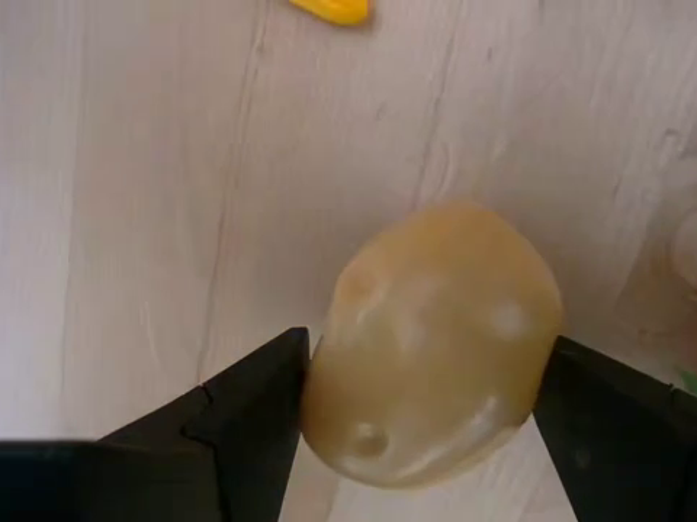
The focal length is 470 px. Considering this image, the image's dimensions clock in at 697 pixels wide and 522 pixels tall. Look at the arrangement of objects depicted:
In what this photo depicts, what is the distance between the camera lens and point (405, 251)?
0.267 feet

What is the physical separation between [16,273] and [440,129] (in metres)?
0.126

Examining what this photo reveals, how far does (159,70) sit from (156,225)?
0.123 ft

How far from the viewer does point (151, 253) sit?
0.123 meters

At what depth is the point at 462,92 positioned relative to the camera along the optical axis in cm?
9.4

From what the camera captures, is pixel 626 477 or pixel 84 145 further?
pixel 84 145

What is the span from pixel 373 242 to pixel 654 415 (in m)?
0.051

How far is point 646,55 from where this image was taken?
0.274 ft

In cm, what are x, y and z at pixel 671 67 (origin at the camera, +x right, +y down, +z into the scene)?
(5.9, -3.5, 8.3)

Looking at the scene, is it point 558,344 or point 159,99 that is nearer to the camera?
point 558,344

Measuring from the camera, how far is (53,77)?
0.396 ft

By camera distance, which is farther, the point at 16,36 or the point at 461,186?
the point at 16,36

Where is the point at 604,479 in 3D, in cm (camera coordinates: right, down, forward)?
(3.7, 3.2, 6.6)

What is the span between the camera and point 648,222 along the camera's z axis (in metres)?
0.089

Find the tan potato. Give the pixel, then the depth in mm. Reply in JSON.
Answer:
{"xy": [431, 345], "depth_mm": 77}

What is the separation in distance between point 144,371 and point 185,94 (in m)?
0.075

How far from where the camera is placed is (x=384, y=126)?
0.327ft

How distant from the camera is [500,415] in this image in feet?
0.259
